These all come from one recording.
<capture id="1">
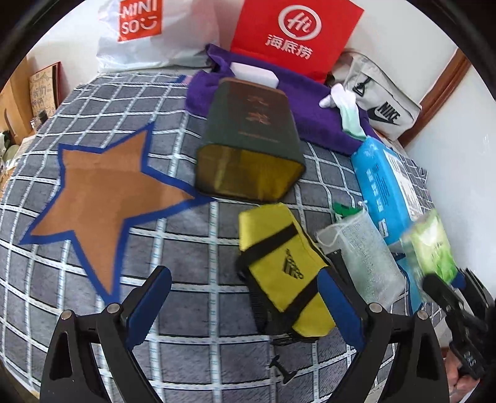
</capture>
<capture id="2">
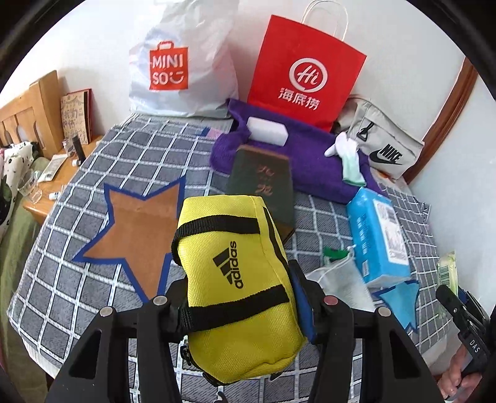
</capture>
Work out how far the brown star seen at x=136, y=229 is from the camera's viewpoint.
Roughly 20.9 cm.
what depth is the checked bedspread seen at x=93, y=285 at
Roughly 15.4 cm.
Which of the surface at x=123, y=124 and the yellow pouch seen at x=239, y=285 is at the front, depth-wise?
The yellow pouch seen at x=239, y=285.
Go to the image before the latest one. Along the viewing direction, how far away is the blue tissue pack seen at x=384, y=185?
Roughly 19.1 cm.
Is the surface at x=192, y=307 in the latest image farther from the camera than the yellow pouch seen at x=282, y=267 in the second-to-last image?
No.
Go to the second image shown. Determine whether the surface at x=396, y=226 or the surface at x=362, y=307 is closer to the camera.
The surface at x=362, y=307.
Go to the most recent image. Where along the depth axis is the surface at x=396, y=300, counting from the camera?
Roughly 23.0 cm.
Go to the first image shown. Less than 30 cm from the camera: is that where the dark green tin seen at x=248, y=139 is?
Yes.
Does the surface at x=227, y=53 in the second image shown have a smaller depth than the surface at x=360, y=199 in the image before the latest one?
No.
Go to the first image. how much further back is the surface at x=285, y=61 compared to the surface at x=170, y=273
Roughly 19.3 cm.
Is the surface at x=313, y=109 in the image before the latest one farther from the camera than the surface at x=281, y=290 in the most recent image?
Yes.
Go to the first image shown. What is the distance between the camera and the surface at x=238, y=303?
Roughly 12.9 cm.
